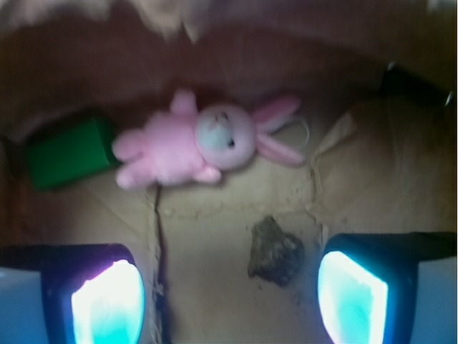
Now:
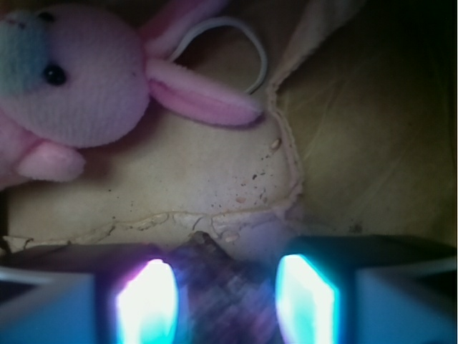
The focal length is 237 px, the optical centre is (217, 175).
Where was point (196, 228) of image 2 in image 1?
[265, 213]
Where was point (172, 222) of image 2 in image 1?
[252, 208]
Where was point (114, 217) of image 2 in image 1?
[222, 203]
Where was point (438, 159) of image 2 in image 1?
[390, 191]
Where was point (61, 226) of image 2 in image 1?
[192, 205]
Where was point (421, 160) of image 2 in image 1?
[381, 191]
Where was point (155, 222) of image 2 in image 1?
[244, 208]
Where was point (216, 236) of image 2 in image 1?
[275, 218]
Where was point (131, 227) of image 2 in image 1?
[231, 210]
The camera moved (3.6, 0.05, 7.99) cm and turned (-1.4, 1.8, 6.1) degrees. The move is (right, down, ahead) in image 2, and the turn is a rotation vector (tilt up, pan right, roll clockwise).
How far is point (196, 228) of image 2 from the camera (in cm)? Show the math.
Match in image 1: (265, 213)
Lens distortion: small
With the camera's turn undone = (265, 213) rotated by (1.4, -1.8, -6.1) degrees = (261, 202)
Disparity in x = 261 - 196 = 65 px
Pixels from centre = 261 - 217 = 44 px
Depth = (focal length × move right - pixels from centre × move ahead) / disparity = (237 × 3.6 - 44 × 7.99) / 65 = (853.2 - 351.56) / 65 = 501.64 / 65 = 7.7 cm
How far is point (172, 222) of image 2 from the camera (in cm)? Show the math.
Match in image 1: (252, 208)
Lens distortion: small
With the camera's turn undone = (252, 208) rotated by (1.4, -1.8, -6.1) degrees = (247, 199)
Disparity in x = 247 - 172 = 75 px
Pixels from centre = 247 - 217 = 30 px
Depth = (focal length × move right - pixels from centre × move ahead) / disparity = (237 × 3.6 - 30 × 7.99) / 75 = (853.2 - 239.7) / 75 = 613.5 / 75 = 8.2 cm
